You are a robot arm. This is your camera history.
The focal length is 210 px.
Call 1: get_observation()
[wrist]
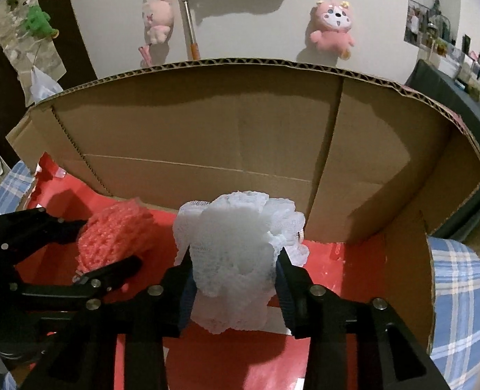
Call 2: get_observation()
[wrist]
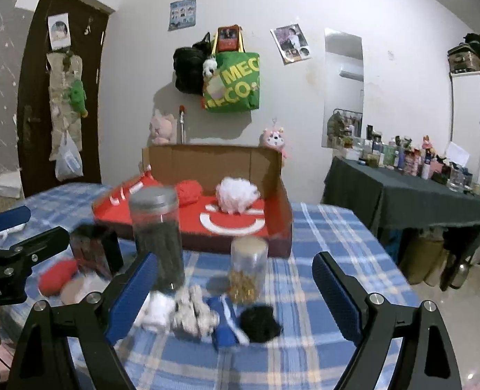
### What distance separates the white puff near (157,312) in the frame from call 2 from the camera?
Its depth is about 18.9 cm.

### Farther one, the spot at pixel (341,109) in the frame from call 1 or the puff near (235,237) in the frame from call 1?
Farther: the puff near (235,237) in the frame from call 1

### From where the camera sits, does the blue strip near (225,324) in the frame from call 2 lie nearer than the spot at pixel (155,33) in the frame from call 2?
yes

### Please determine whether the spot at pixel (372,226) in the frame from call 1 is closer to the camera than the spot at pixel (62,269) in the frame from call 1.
yes

